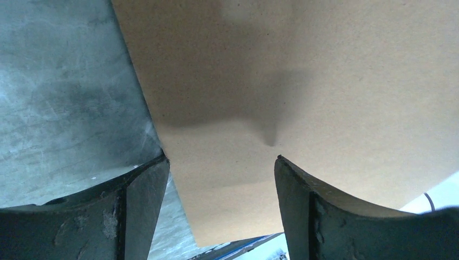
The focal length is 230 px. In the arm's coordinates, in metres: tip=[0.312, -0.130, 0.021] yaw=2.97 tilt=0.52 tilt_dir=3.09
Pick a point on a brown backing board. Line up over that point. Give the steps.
Brown backing board: pixel (314, 80)
Spot straight below the gripper: (212, 147)
Error right in the image ≈ 0.059 m
Error up in the image ≈ 0.044 m
Image right, in the arm's axes = (cos(yaw), sin(yaw)) = (cos(2.97), sin(2.97)) = (-0.985, 0.171)
Image up, in the arm's axes = (-sin(yaw), cos(yaw)) = (-0.171, -0.985)
Move = error right × image right + error up × image up = 0.059 × (-0.985, 0.171) + 0.044 × (-0.171, -0.985) = (-0.066, -0.033) m
Target = tip + move = (0.312, -0.130) + (-0.066, -0.033) = (0.246, -0.163) m
Distance to move = √((-0.066)² + (-0.033)²) = 0.074 m
Lined up already (within 0.02 m)? 0.074 ≥ 0.02, so no
